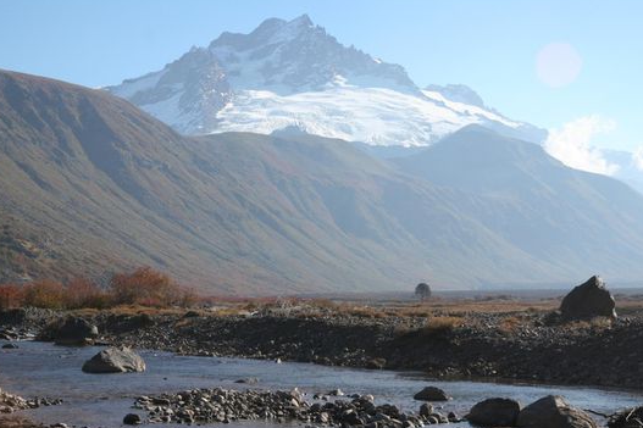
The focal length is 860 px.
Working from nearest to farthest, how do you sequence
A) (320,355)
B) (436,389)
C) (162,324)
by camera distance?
1. (436,389)
2. (320,355)
3. (162,324)

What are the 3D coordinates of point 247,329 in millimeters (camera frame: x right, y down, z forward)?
(-5924, 9227, 68167)

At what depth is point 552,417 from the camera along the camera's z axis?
916 inches

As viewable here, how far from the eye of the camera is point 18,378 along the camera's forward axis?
43.0m

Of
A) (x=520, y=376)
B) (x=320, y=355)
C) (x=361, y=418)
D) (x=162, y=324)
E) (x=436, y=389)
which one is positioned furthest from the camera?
(x=162, y=324)

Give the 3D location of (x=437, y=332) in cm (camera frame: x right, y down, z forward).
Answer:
(755, 772, 5601)

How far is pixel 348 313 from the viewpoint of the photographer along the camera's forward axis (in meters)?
79.7

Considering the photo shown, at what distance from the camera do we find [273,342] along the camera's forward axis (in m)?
63.3

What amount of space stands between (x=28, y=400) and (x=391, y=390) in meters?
16.4

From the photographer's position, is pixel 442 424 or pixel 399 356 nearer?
pixel 442 424

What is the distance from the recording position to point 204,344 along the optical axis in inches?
2633

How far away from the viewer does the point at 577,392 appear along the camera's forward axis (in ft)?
134

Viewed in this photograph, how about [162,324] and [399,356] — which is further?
[162,324]

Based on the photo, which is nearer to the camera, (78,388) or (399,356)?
(78,388)

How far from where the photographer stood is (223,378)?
150 feet

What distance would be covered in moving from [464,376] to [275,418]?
62.8 feet

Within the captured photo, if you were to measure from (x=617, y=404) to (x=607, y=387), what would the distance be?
690 centimetres

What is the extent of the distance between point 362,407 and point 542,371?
17.9m

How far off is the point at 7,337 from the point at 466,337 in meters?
40.3

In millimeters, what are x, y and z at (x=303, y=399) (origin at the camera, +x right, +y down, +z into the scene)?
(-777, 7861, 36345)

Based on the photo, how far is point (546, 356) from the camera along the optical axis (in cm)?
4857

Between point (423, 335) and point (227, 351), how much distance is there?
15179 millimetres

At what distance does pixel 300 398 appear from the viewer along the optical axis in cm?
3547
